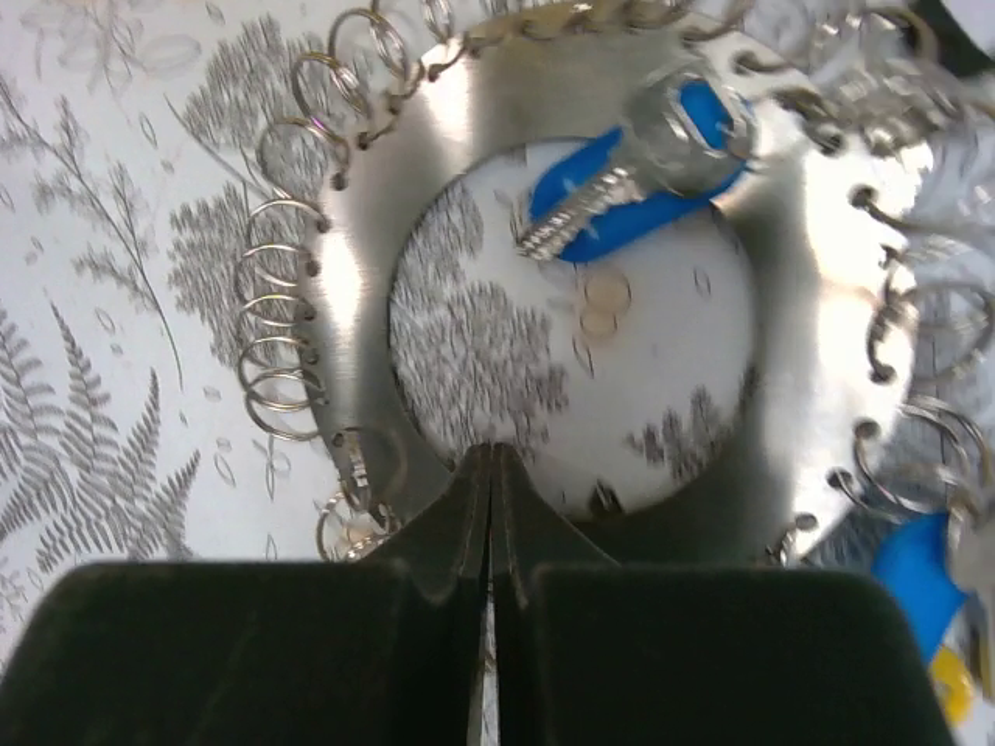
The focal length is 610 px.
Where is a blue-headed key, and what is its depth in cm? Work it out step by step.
Location: (678, 151)
Endpoints: (553, 258), (730, 93)
Span in the image = √((730 - 553)² + (258 - 93)²) = 242 px
Physical span ≈ 4.7 cm
Depth = focal length × physical span / span in the image = 610 × 4.7 / 242 = 11.8 cm
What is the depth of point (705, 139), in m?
0.117
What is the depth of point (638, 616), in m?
0.032
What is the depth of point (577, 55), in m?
0.129
